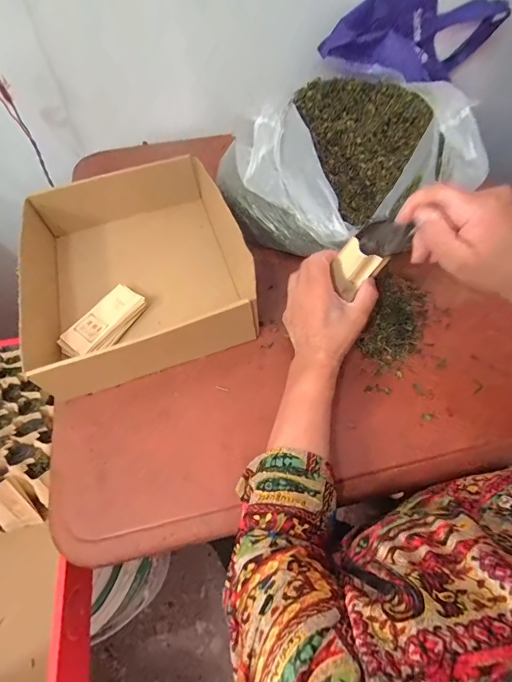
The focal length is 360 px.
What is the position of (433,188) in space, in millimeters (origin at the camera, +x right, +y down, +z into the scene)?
(147, -127, 301)

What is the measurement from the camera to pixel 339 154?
55.8 centimetres

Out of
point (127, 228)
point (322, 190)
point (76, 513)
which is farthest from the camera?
point (127, 228)

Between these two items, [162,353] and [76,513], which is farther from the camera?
[162,353]

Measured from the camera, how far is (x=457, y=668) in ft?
0.502

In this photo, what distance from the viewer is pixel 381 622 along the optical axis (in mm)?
189

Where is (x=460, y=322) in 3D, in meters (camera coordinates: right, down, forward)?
(0.268, -0.025, 0.476)

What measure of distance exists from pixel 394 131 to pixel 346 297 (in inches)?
12.29

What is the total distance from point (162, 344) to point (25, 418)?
0.798 feet

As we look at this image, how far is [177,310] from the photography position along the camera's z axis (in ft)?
1.695

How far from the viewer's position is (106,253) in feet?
1.840

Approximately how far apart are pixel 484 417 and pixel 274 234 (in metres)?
0.359

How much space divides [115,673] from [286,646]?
0.958 m

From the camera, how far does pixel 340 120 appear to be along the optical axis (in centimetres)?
55.4

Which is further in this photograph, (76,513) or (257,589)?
(76,513)

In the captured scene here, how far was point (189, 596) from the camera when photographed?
0.915 m

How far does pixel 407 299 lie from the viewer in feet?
1.634

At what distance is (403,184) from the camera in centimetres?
54.0

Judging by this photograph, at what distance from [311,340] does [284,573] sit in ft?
0.717

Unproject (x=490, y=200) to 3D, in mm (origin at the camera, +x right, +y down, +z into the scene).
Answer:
(184, -110, 284)

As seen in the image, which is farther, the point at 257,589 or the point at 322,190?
the point at 322,190

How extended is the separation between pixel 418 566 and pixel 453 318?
34.4 cm

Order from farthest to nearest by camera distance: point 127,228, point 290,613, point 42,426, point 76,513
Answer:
point 127,228 > point 42,426 > point 76,513 > point 290,613
